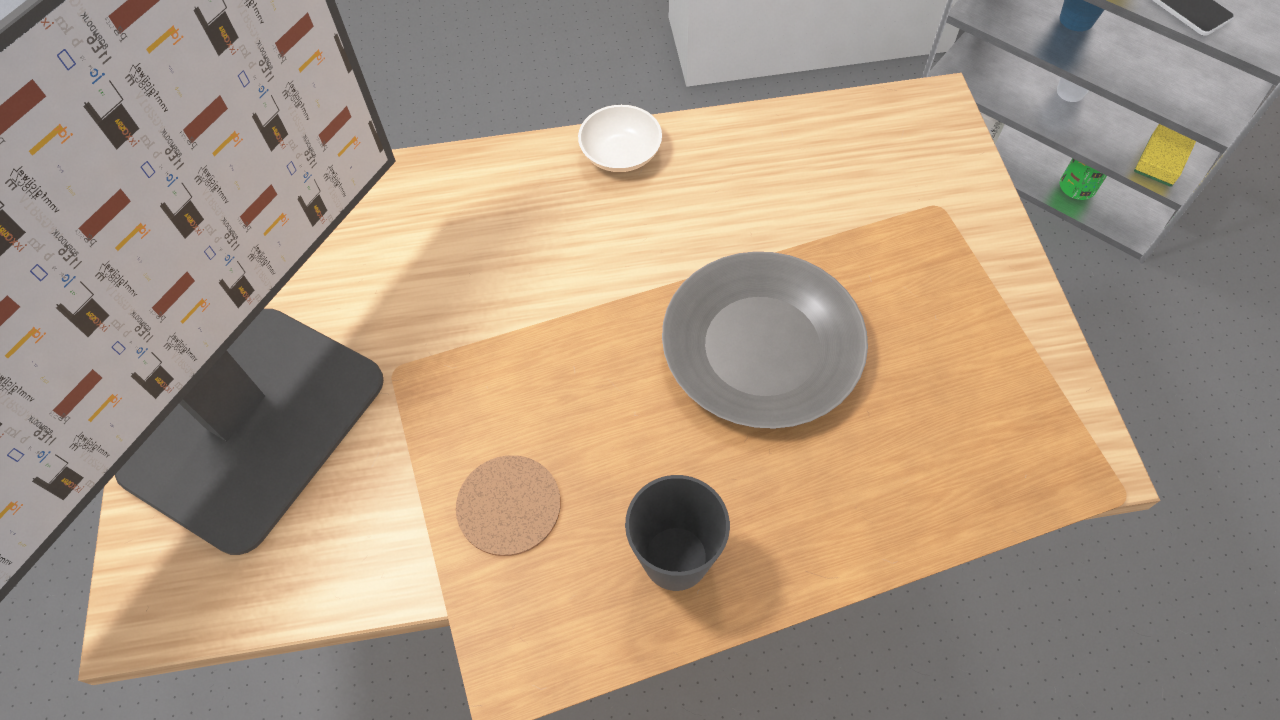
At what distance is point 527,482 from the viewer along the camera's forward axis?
83.2cm

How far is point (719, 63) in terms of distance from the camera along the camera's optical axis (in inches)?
82.36

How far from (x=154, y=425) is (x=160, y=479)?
116 millimetres

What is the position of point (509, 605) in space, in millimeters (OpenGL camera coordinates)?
(-113, -212, -782)

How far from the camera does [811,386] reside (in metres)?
0.870

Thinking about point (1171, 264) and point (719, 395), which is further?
point (1171, 264)

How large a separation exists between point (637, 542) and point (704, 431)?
148mm

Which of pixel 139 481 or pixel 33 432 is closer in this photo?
pixel 33 432

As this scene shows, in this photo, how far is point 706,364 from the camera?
34.88 inches

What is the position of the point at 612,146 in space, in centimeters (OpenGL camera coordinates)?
(-3.1, 24.2, -103.0)

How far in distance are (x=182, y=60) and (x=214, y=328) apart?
0.231 meters

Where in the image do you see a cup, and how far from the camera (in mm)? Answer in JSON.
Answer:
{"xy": [677, 530], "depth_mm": 807}

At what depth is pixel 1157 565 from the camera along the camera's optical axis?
1.570m

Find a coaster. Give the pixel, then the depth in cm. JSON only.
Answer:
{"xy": [508, 505], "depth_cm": 82.2}

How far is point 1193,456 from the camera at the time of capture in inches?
65.60

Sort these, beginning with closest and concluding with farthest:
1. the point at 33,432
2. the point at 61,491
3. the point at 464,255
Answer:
1. the point at 33,432
2. the point at 61,491
3. the point at 464,255

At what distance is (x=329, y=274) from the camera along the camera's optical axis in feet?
3.140

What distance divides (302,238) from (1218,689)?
5.070 feet

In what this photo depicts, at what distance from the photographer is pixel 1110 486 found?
0.822 metres
